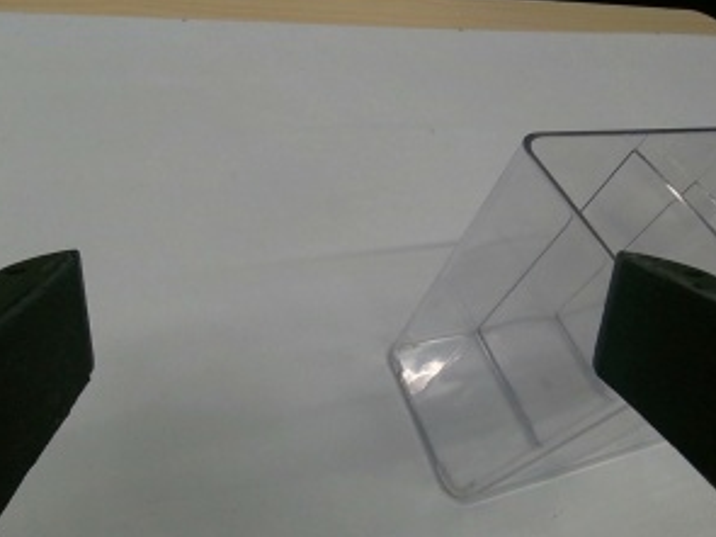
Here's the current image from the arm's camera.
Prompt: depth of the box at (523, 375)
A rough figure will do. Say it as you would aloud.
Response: one hundred forty-seven millimetres

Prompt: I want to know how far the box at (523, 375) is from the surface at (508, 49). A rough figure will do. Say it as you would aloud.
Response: three hundred twelve millimetres

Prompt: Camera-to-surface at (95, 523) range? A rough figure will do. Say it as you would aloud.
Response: one hundred forty-one millimetres

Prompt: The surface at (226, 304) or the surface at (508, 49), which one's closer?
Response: the surface at (226, 304)

